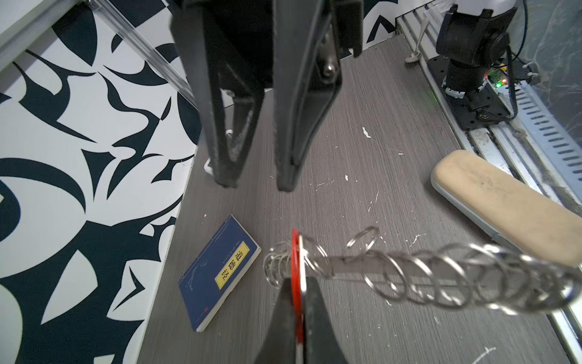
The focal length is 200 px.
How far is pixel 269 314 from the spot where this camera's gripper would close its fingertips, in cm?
33.8

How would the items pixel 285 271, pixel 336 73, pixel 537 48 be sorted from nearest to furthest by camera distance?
1. pixel 285 271
2. pixel 336 73
3. pixel 537 48

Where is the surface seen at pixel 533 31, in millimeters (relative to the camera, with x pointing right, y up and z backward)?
(469, 265, -403)

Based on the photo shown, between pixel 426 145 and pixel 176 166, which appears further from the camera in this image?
pixel 176 166

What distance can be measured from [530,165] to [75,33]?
3.160 ft

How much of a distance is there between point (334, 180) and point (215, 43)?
366 millimetres

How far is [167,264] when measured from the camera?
526 mm

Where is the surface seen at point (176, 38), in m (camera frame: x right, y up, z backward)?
(-0.058, 0.060, -0.096)

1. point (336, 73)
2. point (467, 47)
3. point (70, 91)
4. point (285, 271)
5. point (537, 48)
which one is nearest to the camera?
point (285, 271)

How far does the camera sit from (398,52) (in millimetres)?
532

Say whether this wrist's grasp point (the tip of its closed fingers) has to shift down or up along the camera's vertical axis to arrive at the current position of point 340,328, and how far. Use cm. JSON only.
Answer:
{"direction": "down", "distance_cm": 17.6}

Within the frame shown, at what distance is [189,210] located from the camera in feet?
1.917

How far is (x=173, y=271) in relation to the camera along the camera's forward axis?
508mm

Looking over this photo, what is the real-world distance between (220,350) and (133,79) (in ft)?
2.292

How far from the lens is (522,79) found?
1.219 ft

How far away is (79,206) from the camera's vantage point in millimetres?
436

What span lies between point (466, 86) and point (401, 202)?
0.239 metres

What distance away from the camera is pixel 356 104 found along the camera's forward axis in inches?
20.11

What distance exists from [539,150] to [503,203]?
0.129 m

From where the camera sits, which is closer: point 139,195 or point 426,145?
point 426,145

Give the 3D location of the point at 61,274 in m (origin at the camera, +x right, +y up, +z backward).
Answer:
(-0.457, -0.181, -0.392)

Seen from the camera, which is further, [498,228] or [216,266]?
[216,266]

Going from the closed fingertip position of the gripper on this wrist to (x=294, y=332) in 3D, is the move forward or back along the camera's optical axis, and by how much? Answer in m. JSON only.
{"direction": "back", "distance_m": 0.030}

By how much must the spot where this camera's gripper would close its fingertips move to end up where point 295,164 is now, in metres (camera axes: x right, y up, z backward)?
(0.000, 0.055, -0.006)

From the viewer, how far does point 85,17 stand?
516mm

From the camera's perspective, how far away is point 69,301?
1.291ft

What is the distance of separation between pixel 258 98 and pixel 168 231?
60.7cm
